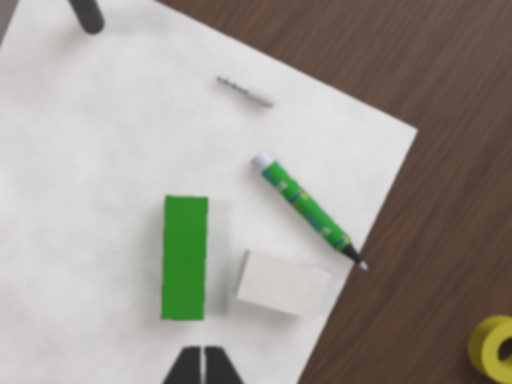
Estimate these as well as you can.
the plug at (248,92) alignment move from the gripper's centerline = 0.040 metres right / 0.089 metres up
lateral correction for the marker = right
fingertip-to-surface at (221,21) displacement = 0.018 metres right / 0.150 metres up / 0.305 metres forward
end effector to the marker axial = 0.255 metres
